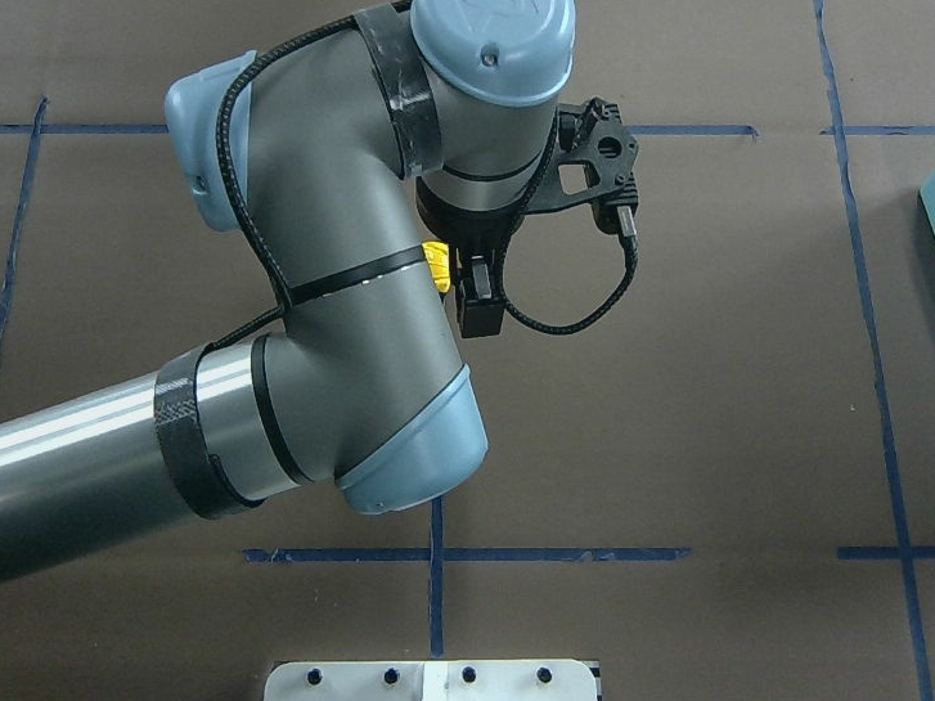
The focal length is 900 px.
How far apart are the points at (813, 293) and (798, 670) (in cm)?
32.5
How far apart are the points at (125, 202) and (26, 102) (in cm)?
15.7
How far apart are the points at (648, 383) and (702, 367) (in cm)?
5.2
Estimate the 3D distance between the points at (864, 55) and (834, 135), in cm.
10.6
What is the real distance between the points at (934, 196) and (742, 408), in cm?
27.8
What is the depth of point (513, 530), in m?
0.764
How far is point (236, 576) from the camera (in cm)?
75.1
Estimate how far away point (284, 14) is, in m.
0.391
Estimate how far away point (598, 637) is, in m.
0.736
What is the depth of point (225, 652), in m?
0.729
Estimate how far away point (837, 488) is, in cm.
78.2
